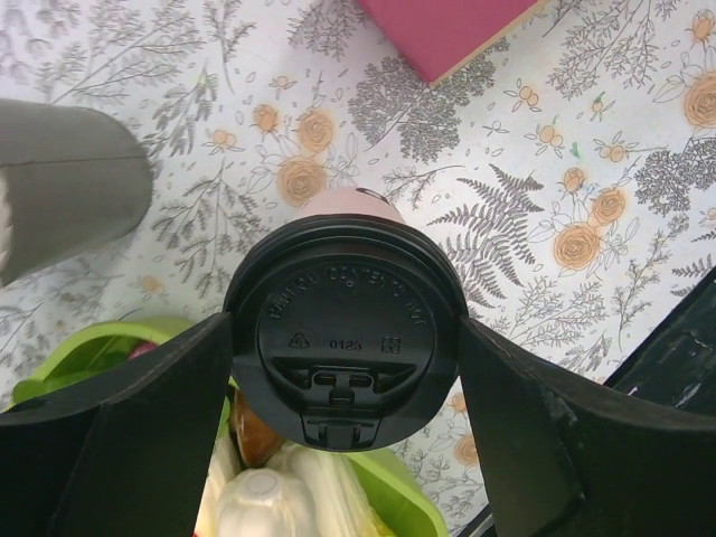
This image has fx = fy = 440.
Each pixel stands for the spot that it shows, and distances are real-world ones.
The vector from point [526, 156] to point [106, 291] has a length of 14.5 in.
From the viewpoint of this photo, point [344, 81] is 13.1 in away.
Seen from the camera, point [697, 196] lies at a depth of 14.2 in.
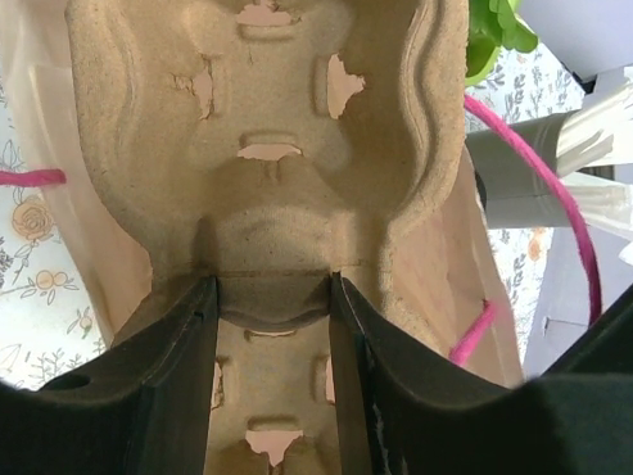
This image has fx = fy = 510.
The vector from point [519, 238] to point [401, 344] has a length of 24.6 in.
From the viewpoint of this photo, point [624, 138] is 18.3 in away.
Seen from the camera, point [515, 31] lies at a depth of 18.1 in.
